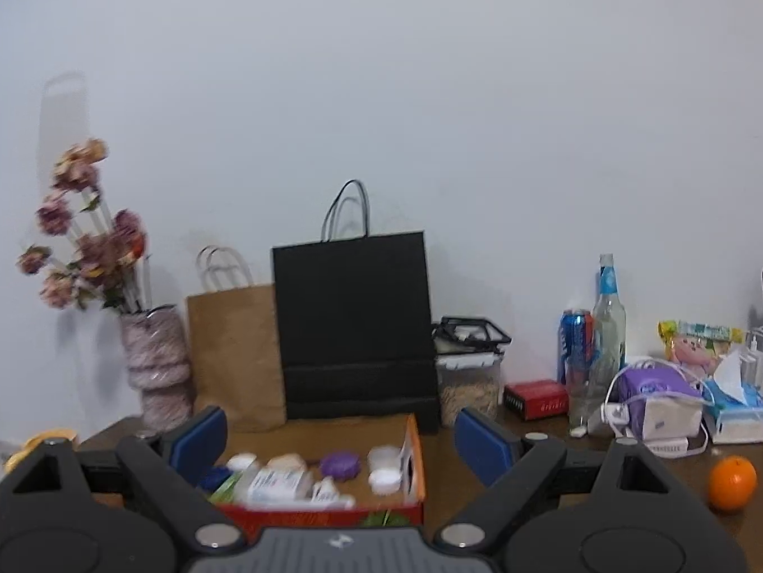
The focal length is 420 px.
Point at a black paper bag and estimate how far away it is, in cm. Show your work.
Position in the image: (353, 328)
Opposite edges: (279, 345), (432, 330)
Apparent size = √((432 - 279)² + (345 - 330)²) = 154 px
Physical size ≈ 25.1 cm
Distance = focal length × physical size / apparent size = 420 × 25.1 / 154 = 68.5 cm
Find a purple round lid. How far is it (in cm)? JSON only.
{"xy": [340, 465], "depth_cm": 53.9}
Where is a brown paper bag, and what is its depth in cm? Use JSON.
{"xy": [235, 358], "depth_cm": 74.8}
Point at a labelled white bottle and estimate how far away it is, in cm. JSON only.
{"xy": [277, 485], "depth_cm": 45.3}
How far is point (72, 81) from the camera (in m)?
0.815
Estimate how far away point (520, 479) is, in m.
0.072
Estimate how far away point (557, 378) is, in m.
0.720
